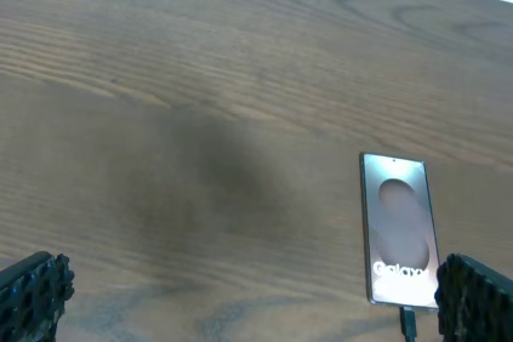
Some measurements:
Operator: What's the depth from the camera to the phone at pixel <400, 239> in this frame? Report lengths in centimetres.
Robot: It's roughly 40.4 centimetres from the lens.
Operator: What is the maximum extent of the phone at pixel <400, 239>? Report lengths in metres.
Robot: Roughly 0.156 metres.
